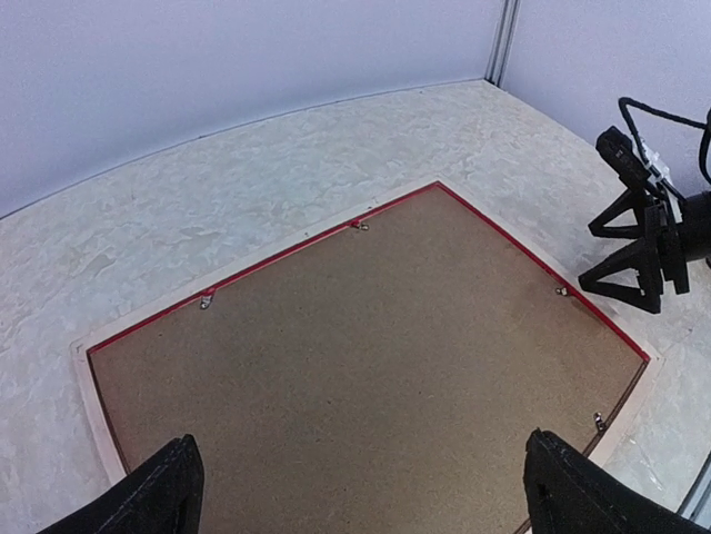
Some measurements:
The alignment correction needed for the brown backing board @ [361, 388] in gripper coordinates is 3 mm to the right and 119 mm down.
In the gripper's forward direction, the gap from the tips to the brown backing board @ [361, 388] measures 153 mm.
